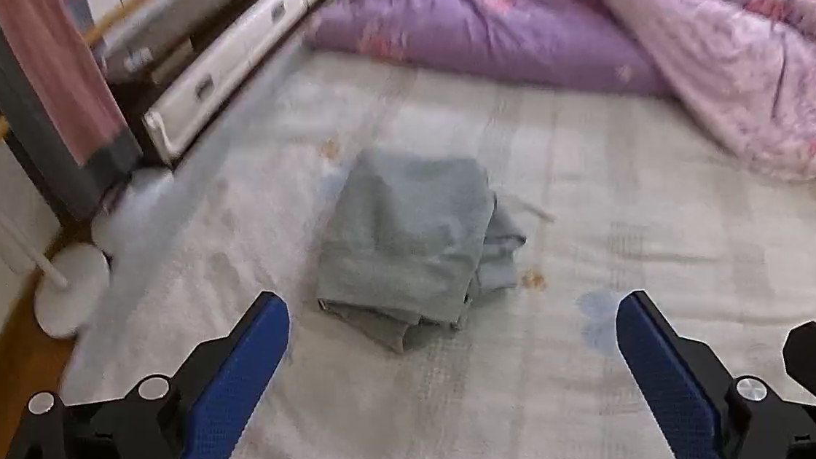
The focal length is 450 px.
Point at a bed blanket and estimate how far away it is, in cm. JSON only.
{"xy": [809, 87], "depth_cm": 71.1}
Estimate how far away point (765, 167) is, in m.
0.71
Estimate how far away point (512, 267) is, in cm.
57.4
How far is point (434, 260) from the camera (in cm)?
51.7
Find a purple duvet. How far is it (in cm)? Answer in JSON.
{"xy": [478, 1], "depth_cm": 94.9}
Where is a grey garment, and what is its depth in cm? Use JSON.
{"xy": [417, 242], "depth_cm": 52.7}
